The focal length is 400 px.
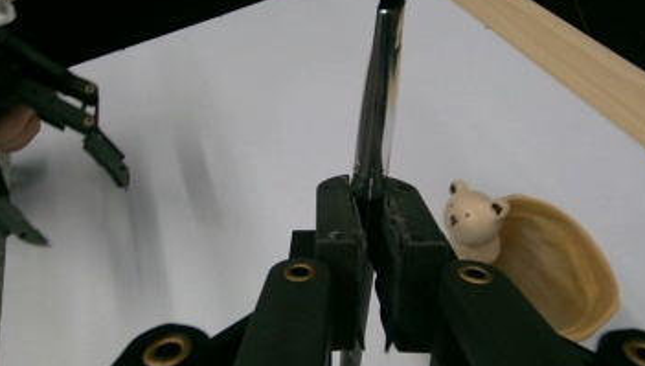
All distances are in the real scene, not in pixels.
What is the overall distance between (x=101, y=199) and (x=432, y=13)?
390mm

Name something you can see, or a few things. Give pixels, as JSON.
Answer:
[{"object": "slim dark pen", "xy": [379, 96]}]

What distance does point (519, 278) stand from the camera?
248mm

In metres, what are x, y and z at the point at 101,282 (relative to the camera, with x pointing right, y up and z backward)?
(-0.170, -0.077, -0.307)

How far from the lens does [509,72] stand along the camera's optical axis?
1.226ft

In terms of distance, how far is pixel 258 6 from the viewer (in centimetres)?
50.2

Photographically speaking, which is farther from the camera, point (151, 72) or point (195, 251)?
point (151, 72)

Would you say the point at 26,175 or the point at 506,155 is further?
the point at 26,175

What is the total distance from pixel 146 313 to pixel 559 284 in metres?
0.27

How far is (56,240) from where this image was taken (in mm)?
336

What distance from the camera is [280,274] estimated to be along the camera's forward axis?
0.237 feet

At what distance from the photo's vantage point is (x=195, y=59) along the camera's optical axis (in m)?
0.46

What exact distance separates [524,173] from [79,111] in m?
0.32

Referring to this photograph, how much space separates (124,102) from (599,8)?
1357 mm

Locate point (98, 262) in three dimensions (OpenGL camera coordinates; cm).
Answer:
(-17.9, -6.3, -31.7)

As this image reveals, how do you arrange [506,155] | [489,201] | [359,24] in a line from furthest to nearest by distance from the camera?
[359,24] > [506,155] > [489,201]

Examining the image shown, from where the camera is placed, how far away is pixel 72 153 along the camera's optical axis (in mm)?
395

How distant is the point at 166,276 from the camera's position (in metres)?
0.30
